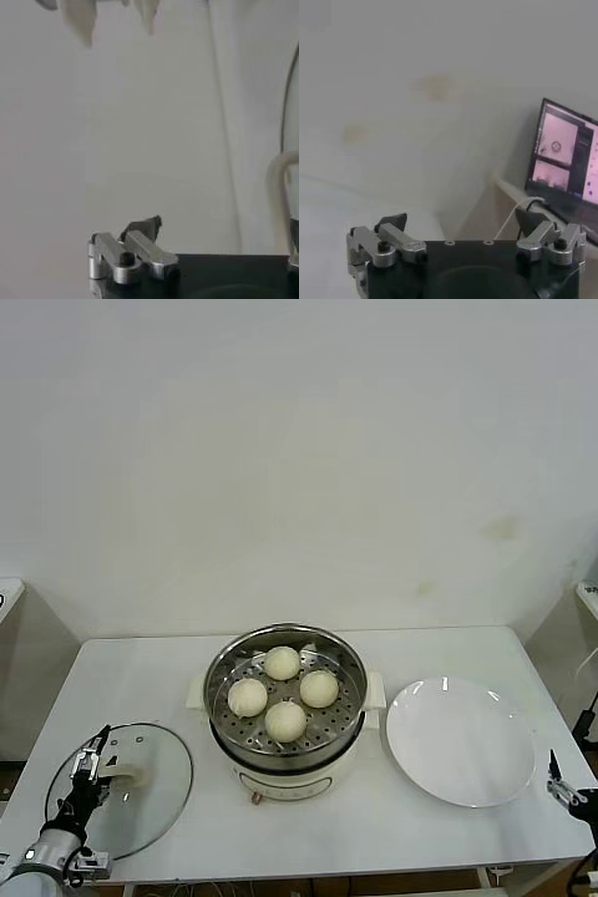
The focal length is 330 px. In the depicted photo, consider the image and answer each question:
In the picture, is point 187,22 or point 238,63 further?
point 187,22

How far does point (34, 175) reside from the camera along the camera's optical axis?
625 mm

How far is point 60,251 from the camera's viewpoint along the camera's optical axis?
623 millimetres

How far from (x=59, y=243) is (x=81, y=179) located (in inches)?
4.66

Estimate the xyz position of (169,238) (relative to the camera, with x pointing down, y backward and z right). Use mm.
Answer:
(165, -612, 39)

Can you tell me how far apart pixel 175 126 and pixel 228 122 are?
10.1 centimetres

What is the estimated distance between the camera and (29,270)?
62.5 centimetres

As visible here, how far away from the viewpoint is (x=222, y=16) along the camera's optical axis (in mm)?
499

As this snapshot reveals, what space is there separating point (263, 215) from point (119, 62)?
37.5cm

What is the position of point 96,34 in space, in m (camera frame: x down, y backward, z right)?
(-0.210, -0.619, -0.094)

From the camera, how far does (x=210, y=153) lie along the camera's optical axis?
0.608 metres

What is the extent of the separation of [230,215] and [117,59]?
0.359 m

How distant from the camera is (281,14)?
0.296 metres

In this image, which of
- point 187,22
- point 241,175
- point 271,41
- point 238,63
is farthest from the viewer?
point 187,22

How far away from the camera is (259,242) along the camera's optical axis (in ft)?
1.585

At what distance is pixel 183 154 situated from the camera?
61.1cm

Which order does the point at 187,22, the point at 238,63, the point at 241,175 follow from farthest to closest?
the point at 187,22 → the point at 241,175 → the point at 238,63

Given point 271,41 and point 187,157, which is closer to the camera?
point 271,41

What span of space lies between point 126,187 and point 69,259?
0.164 m

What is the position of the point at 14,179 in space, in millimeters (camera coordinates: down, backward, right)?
(53, -627, -232)

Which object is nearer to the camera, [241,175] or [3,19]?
[241,175]

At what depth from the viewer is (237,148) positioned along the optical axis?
1.750 ft

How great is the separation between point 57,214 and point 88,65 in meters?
0.274
